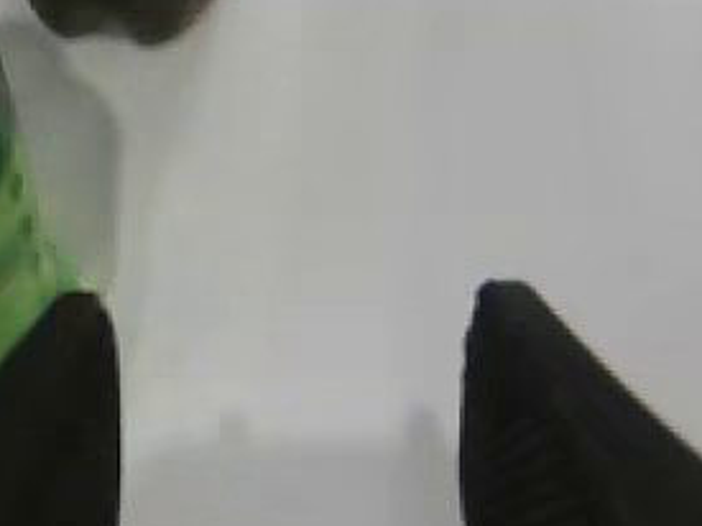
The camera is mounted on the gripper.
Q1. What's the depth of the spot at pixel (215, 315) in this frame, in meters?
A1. The depth is 0.283 m.

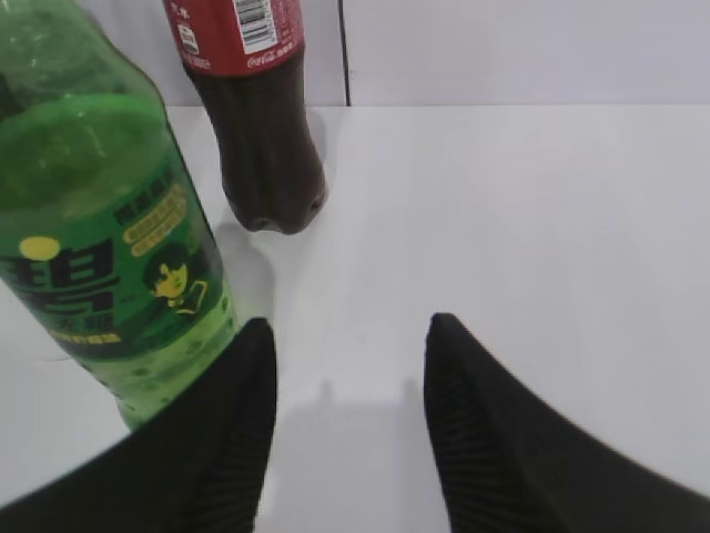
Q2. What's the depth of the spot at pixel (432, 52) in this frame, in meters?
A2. The depth is 0.375 m.

